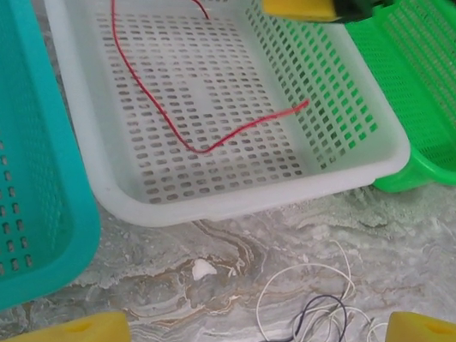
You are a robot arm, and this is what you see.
<question>Moving the marbled grey table covering seen at (x=434, y=250) the greatest distance sideways to touch a side border, which border, right or left, would it touch?</question>
<answer>left</answer>
<question>Is it true that the marbled grey table covering seen at (x=434, y=250) is anywhere but the left half of the image?</question>
<answer>yes</answer>
